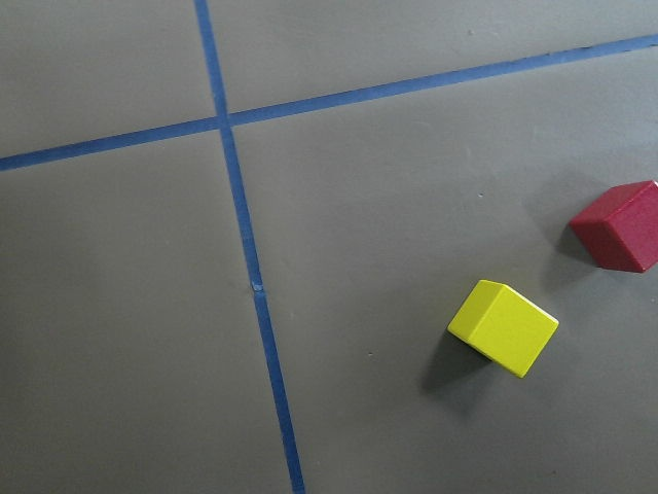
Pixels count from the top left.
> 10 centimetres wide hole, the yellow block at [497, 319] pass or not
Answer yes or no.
yes
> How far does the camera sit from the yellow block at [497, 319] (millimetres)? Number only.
315
